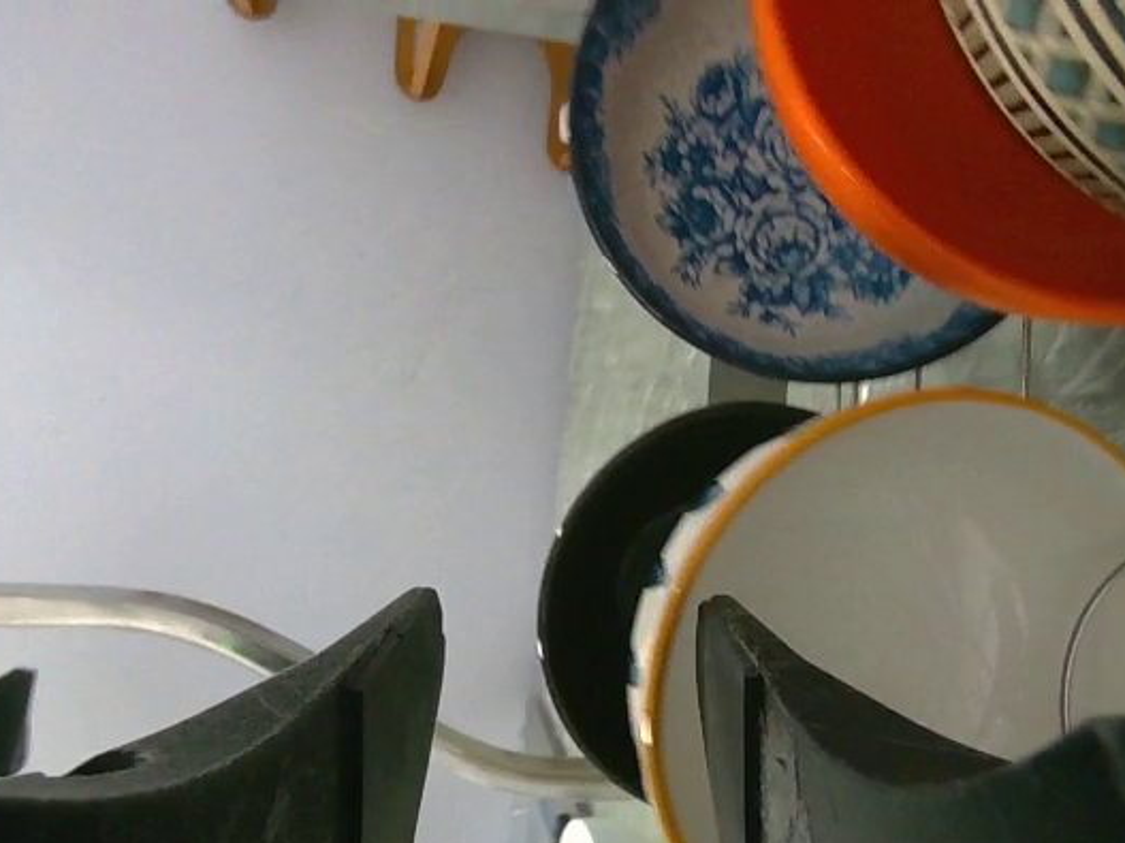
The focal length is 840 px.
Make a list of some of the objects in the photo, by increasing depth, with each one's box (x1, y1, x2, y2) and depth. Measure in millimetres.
black bowl: [538, 401, 811, 798]; 221 mm
blue floral plate: [568, 0, 1001, 382]; 232 mm

